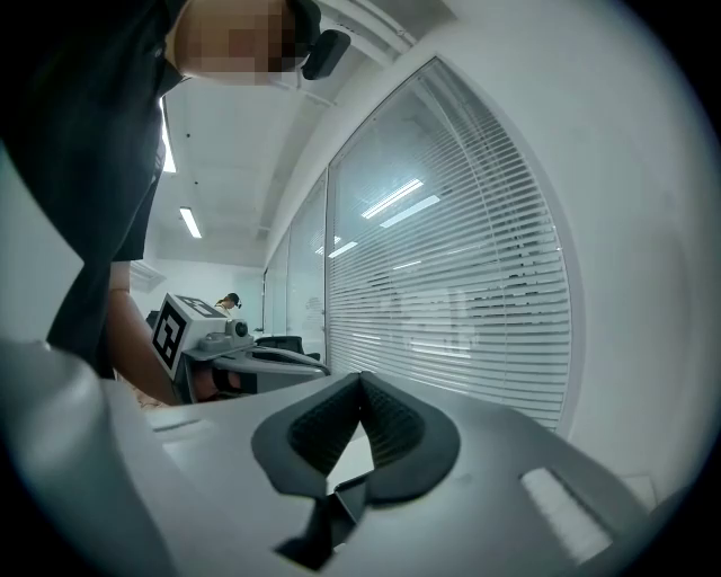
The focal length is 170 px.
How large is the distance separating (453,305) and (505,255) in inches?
7.79

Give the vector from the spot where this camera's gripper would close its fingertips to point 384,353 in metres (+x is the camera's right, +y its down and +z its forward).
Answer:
(0.104, 0.220, 0.554)

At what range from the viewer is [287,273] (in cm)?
199.9

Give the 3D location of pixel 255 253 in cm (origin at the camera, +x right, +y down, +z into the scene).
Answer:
(-297.1, -92.8, 431.5)

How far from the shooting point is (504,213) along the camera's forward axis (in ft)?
1.142

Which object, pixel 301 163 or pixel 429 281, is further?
pixel 301 163

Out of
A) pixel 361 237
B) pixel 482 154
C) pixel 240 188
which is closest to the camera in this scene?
pixel 482 154

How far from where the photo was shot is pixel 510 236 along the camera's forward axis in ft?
1.109

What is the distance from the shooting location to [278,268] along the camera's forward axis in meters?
2.536

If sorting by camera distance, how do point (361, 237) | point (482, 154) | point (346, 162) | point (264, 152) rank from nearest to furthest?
point (482, 154) < point (361, 237) < point (346, 162) < point (264, 152)

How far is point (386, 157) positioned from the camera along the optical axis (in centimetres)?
71.7

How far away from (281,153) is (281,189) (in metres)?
0.929

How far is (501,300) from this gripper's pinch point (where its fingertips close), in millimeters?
436

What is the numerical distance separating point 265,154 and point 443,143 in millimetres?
2641

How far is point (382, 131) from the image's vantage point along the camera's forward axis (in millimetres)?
751

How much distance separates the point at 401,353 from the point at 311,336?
2.641 ft

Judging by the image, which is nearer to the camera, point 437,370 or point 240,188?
point 437,370

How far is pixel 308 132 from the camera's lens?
179.1 cm

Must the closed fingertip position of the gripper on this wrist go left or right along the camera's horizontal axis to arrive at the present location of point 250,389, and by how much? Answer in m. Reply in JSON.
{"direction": "left", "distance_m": 0.085}

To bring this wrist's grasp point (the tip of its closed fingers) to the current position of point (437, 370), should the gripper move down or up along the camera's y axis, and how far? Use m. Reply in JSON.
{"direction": "down", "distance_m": 0.210}

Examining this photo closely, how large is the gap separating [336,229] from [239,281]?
4299 mm

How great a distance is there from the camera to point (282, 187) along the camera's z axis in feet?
9.172

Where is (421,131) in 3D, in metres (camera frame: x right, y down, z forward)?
(0.257, -0.651, 0.548)

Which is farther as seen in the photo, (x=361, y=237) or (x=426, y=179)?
(x=361, y=237)

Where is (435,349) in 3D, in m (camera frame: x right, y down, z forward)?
(0.234, 0.201, 0.492)

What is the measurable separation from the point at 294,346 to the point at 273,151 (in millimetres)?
2616

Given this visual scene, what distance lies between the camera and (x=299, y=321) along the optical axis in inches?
58.23
